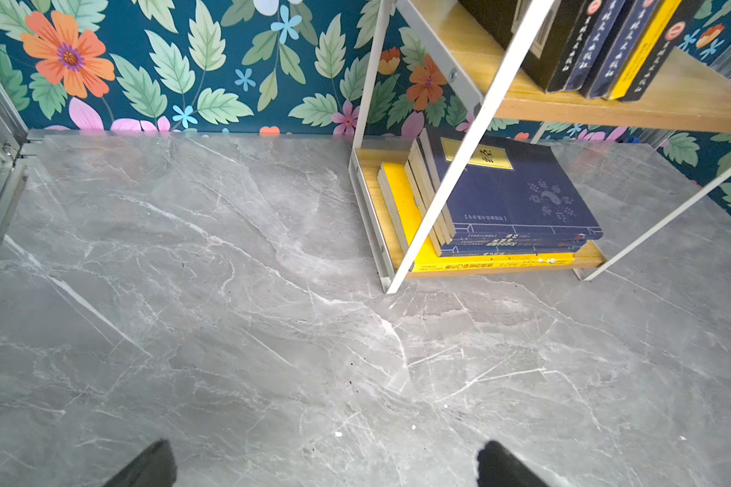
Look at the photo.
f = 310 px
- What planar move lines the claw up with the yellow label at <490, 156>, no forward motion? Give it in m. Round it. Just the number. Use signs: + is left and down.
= -0.19, -0.04
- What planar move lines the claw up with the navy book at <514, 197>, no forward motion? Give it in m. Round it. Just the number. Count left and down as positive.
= -0.20, -0.01
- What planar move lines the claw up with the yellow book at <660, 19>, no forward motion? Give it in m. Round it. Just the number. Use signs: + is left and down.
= -0.19, -0.13
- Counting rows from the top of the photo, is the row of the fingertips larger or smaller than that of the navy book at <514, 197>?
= larger
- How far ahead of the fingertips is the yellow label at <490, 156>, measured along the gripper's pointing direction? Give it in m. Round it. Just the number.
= 0.32
